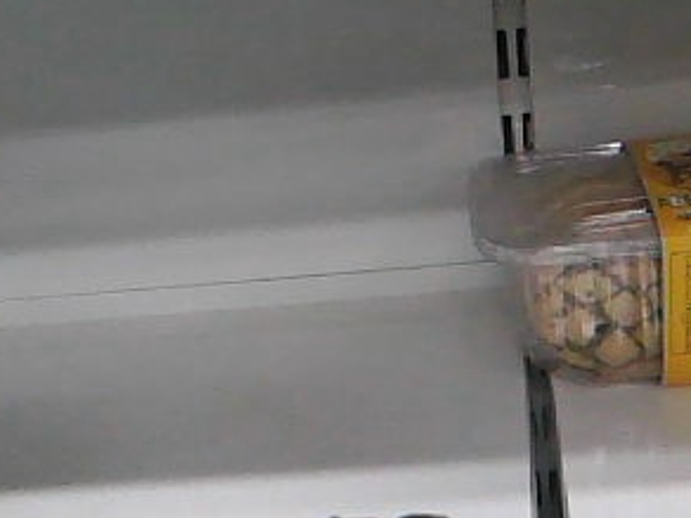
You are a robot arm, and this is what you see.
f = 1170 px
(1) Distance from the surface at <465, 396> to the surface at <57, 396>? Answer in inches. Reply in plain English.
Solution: About 9.4 inches apart.
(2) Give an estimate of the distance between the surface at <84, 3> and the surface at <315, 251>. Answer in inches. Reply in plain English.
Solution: Around 7.9 inches, point to point.
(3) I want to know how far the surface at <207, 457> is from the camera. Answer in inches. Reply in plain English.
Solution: 23.1 inches.
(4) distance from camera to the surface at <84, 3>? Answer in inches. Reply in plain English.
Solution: Its depth is about 27.3 inches.
